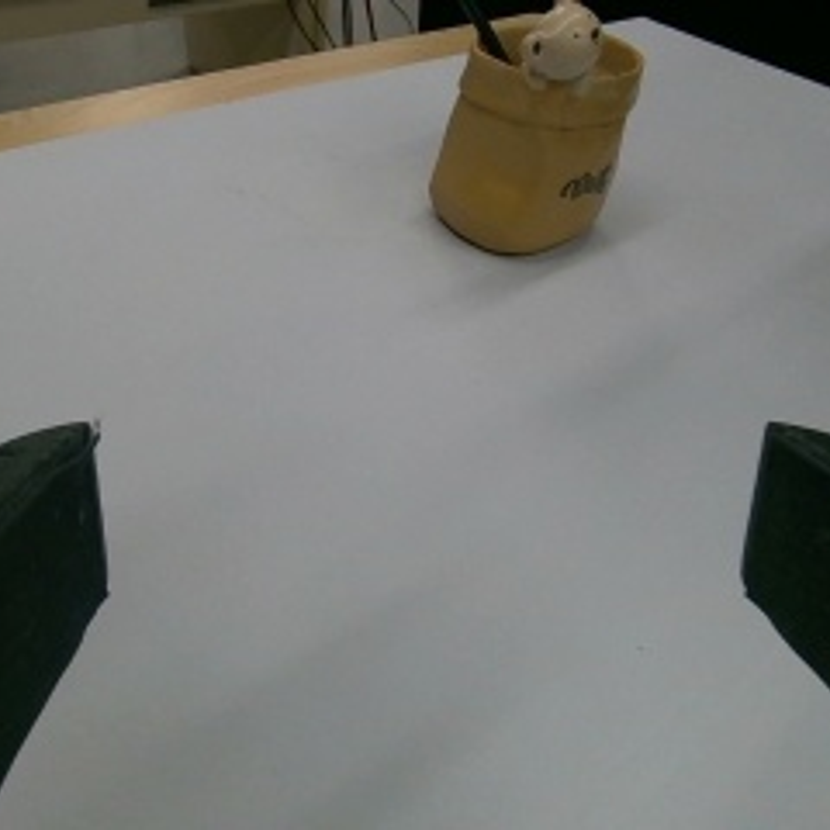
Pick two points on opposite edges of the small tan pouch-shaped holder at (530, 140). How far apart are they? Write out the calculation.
True size ≈ 7.3 cm
Edge pixels: (450, 114), (613, 161)
Apparent size = sqrt((613 - 450)^2 + (161 - 114)^2) = 170 px
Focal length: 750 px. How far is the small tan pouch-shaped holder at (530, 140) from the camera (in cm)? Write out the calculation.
Depth = focal length * true size / apparent size = 750 * 7.3 / 170 = 32.2 cm
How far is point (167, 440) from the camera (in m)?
0.246
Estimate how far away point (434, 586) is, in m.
0.212
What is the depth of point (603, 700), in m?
0.191
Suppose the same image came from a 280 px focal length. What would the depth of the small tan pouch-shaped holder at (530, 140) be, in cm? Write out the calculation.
Depth = focal length * true size / apparent size = 280 * 7.3 / 170 = 12.0 cm
